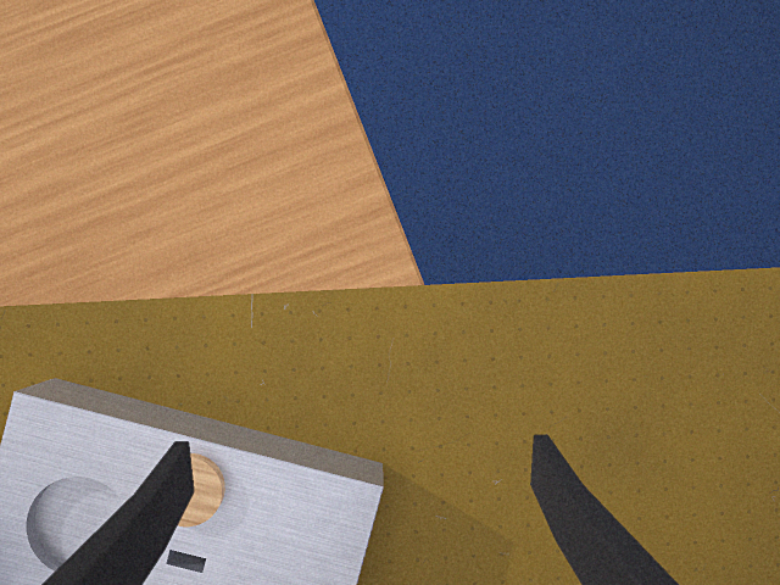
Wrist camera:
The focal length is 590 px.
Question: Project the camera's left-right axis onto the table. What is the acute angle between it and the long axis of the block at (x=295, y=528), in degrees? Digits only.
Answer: 15

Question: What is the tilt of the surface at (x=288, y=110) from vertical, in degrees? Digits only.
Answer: 90

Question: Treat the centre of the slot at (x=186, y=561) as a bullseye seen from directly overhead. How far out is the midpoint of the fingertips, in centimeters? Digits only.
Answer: 12.0

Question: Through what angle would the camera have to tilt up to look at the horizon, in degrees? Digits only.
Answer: 88

